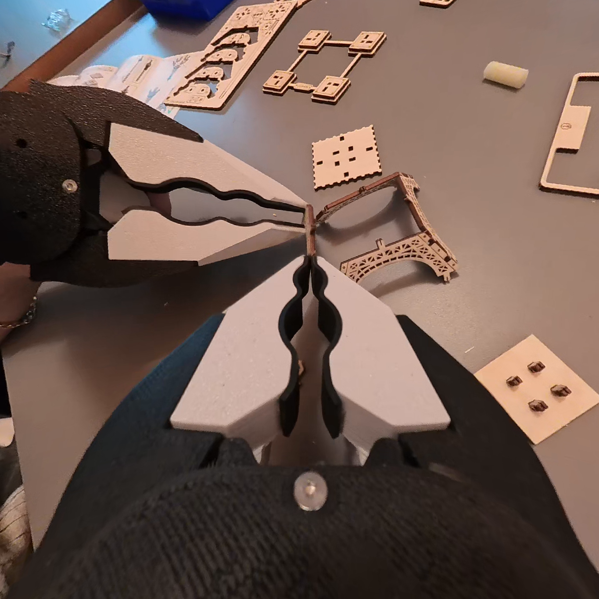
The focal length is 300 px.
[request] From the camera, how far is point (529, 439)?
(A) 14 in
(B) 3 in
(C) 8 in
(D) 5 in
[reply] (D)
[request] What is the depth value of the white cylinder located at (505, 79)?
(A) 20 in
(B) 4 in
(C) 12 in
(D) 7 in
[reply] (D)
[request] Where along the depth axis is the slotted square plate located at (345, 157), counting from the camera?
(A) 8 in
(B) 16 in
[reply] (A)
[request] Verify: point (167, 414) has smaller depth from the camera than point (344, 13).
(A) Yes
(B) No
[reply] (A)
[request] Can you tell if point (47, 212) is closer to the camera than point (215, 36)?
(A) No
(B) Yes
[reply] (B)
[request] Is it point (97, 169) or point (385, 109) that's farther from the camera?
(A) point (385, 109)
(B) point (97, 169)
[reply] (A)
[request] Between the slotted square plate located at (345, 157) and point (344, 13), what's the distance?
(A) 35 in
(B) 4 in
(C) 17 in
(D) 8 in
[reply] (D)
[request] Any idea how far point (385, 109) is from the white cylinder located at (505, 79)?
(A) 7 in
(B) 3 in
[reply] (B)
